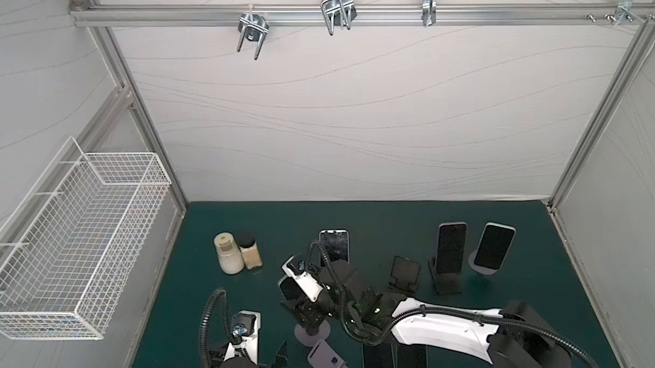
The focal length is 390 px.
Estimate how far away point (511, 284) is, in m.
1.079
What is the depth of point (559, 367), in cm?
51.5
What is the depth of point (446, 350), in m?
0.599
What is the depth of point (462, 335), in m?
0.549
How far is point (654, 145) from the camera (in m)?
0.889
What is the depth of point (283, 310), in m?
0.824
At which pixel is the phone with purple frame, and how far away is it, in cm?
(448, 232), 97.4 cm
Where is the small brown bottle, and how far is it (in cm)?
(249, 247), 101.5 cm
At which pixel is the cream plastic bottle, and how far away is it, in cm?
(231, 262), 105.3 cm
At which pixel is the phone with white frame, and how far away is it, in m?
(494, 245), 0.964 m
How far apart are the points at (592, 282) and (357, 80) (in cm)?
85.2
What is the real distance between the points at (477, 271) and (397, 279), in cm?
24.4
